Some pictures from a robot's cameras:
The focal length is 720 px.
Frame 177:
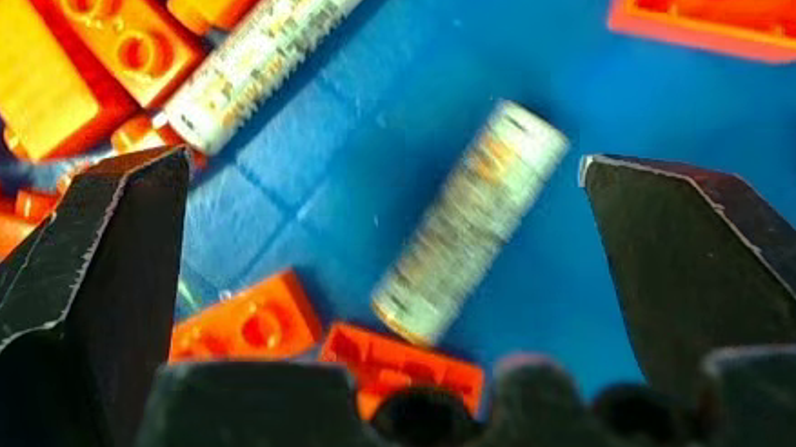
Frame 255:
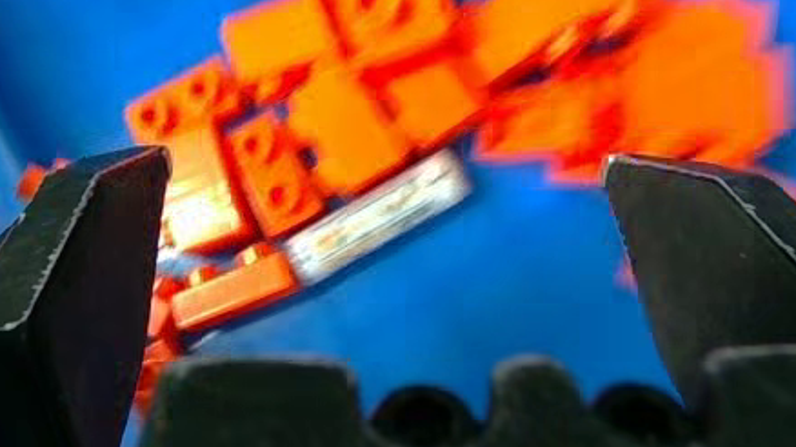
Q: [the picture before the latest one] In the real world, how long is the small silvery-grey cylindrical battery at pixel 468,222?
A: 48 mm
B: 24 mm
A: A
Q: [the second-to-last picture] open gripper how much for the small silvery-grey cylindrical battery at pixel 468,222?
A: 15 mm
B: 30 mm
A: A
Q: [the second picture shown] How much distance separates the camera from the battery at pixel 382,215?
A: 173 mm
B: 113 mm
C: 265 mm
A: A
